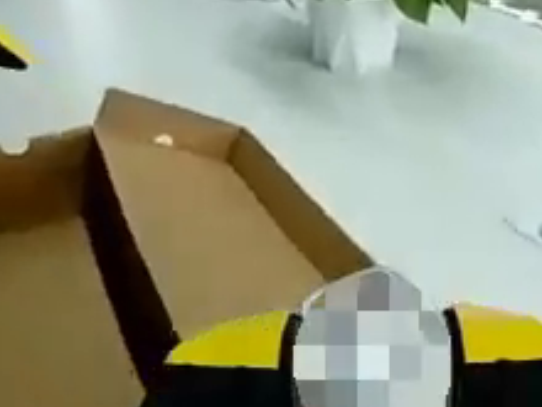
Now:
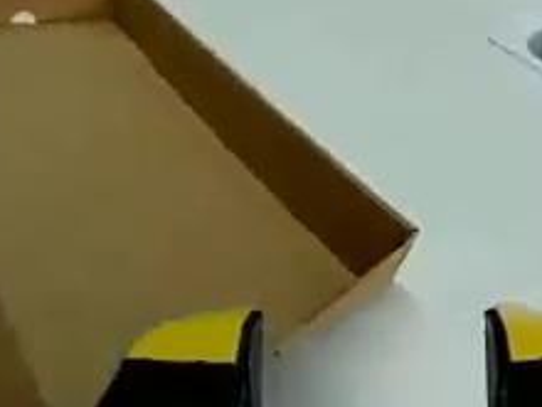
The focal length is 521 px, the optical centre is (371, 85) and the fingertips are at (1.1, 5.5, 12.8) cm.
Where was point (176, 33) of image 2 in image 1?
[282, 179]
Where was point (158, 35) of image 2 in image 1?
[266, 179]
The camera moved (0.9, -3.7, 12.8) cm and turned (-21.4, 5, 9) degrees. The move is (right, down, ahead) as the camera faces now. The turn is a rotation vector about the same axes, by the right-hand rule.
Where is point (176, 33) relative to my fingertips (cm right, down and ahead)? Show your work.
In image 1: (282, 179)
Lens distortion: too large to triangulate
Estimated depth ~ 31.3 cm
Right of the camera ~ -12.4 cm
Down from the camera ~ -3.3 cm
From the fingertips = (right, down, depth) - fingertips = (-12.4, -3.3, 31.3) - (1.1, 5.5, 12.8) = (-13.5, -8.8, 18.5) cm
Between the fingers? no
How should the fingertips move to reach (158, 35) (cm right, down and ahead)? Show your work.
In image 1: (266, 179)
Lens distortion: too large to triangulate
Estimated depth ~ 32.6 cm
Right of the camera ~ -14.2 cm
Down from the camera ~ -3.3 cm
From the fingertips = (right, down, depth) - fingertips = (-14.2, -3.3, 32.6) - (1.1, 5.5, 12.8) = (-15.3, -8.8, 19.8) cm
Between the fingers? no
